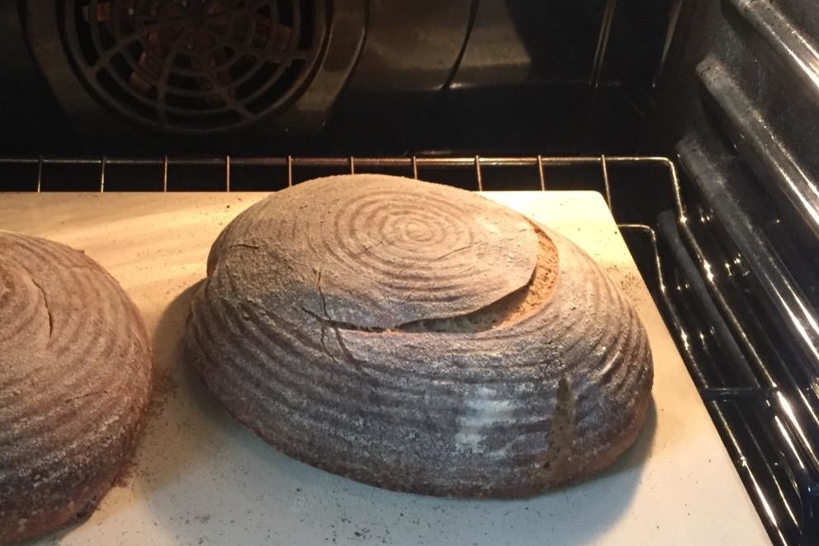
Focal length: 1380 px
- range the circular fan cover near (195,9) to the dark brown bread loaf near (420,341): 10 inches
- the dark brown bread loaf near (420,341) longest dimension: 9 inches
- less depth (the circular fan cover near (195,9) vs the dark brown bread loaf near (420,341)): the dark brown bread loaf
